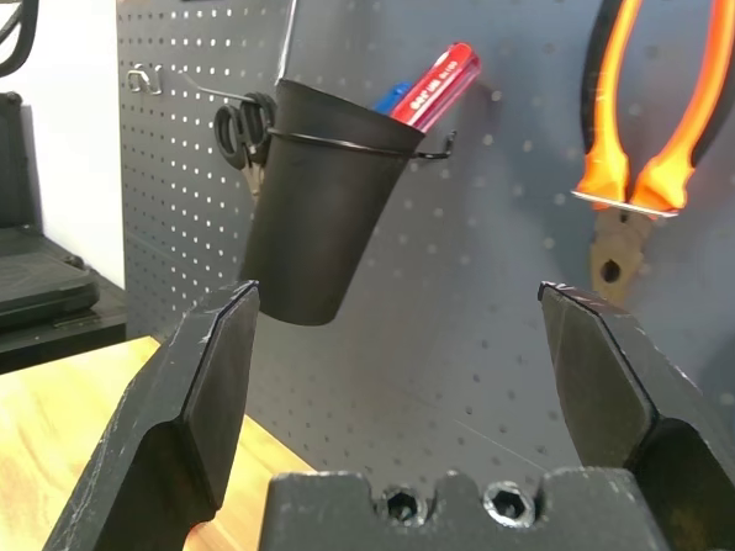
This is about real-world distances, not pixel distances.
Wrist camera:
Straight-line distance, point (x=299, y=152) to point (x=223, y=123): 0.196 meters.
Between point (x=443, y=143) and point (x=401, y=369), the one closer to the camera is point (x=443, y=143).
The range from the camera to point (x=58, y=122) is 1.056 meters.
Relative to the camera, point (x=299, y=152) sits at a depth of 0.238 meters.
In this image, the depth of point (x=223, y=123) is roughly 0.401 meters.
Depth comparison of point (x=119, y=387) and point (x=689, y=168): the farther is point (x=119, y=387).
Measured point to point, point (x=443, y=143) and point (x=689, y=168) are 0.140 meters apart.
